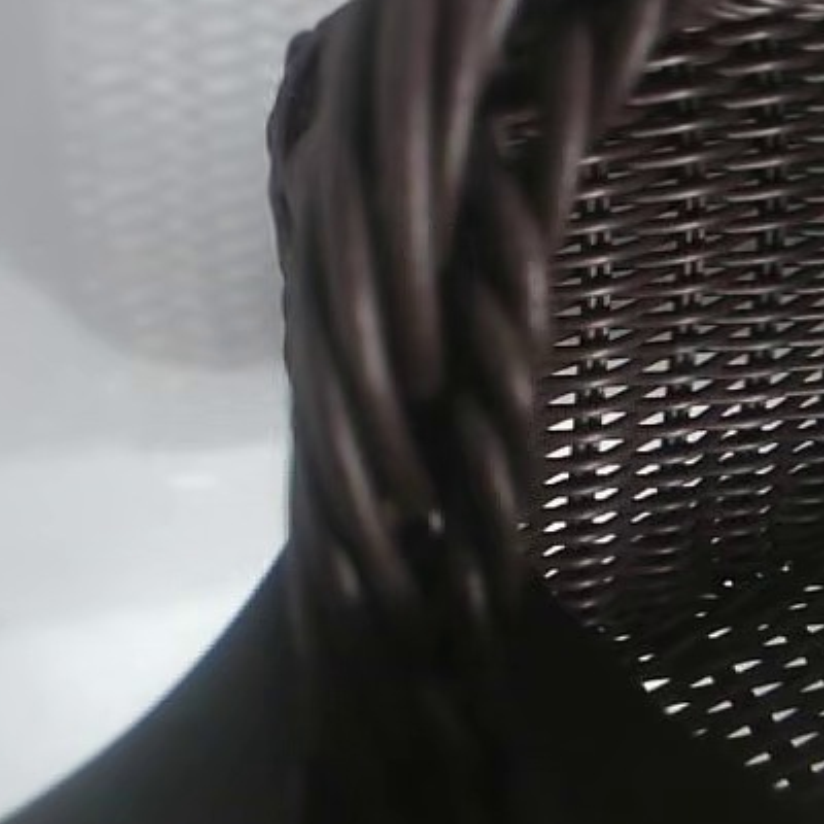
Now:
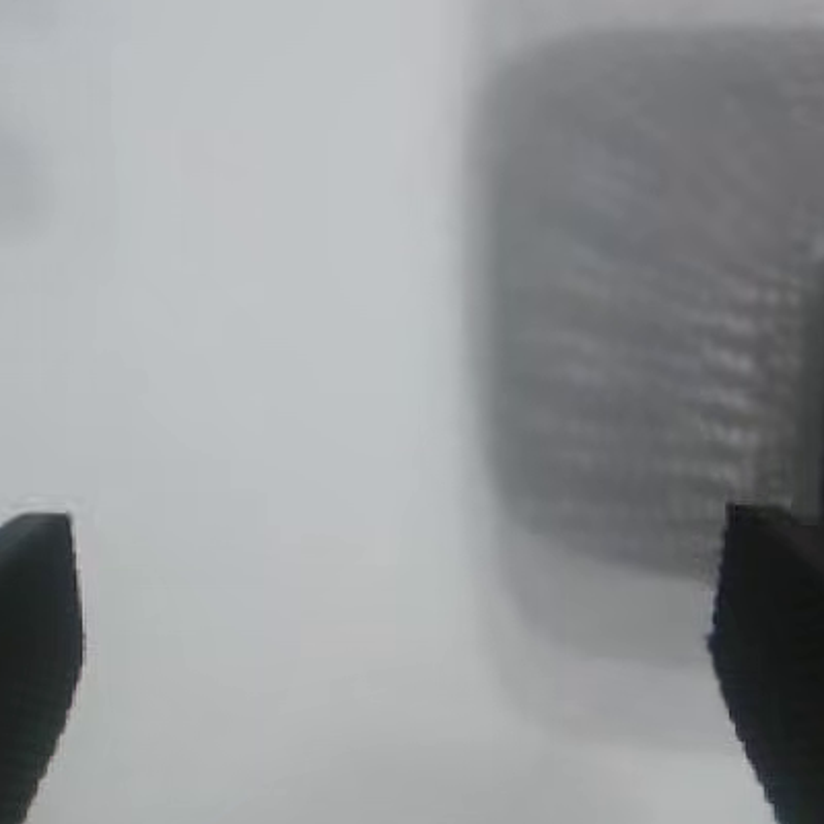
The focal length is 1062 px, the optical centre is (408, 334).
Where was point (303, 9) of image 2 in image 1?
out of view
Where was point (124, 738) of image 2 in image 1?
out of view
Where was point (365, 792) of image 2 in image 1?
out of view
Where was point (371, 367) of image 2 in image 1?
out of view
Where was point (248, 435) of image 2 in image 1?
out of view
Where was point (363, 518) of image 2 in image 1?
out of view
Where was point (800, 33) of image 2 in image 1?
out of view
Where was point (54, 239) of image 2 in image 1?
out of view
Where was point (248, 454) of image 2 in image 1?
out of view
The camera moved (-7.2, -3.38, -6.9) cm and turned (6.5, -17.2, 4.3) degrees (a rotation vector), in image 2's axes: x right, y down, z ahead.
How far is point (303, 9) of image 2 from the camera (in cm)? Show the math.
Match in image 1: out of view, so can't triangulate
Depth ≈ 28.3 cm
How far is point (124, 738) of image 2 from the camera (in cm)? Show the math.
Match in image 1: out of view, so can't triangulate
Depth ≈ 31.6 cm
